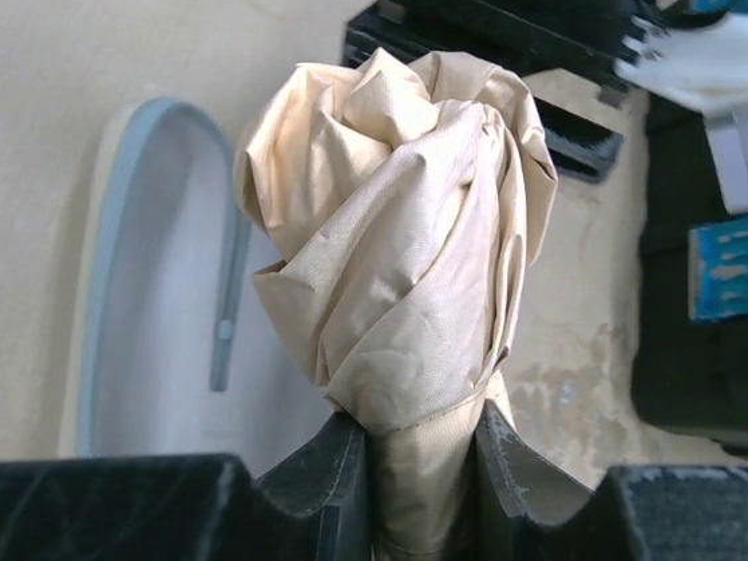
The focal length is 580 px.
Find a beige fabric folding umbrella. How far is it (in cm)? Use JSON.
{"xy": [395, 173], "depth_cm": 10.3}
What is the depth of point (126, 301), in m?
0.234
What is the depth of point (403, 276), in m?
0.102
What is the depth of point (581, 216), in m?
0.430
